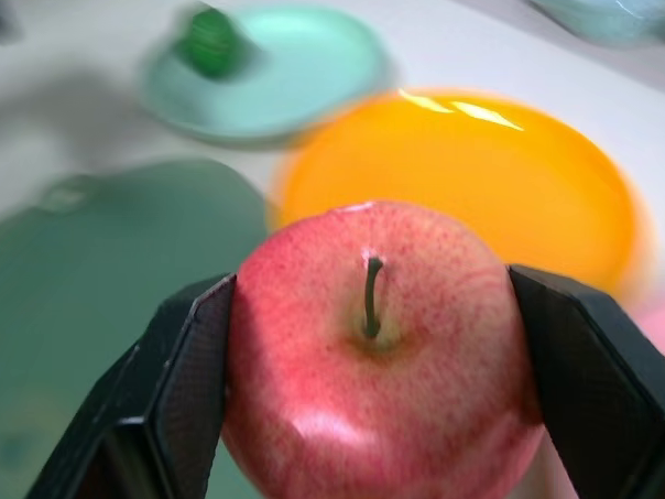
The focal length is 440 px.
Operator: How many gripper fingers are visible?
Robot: Two
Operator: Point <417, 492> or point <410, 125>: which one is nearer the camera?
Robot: Closer: point <417, 492>
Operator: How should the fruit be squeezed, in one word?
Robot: Gently
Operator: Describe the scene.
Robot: A gripper with dark fingers holds a red apple, stem facing the camera. Behind it on a pale surface are an orange plate, a dark green rounded item and a mint-green plate with a small green object on it. The background is blurry, with part of a light blue item at the top right.
